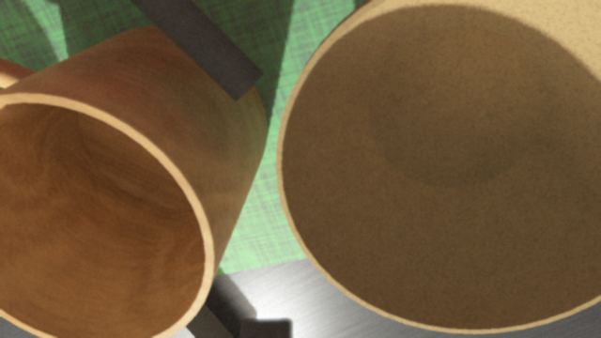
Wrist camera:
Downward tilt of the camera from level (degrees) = 62
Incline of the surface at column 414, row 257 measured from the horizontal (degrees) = 66
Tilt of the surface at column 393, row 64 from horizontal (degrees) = 1
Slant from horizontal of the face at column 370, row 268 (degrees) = 78
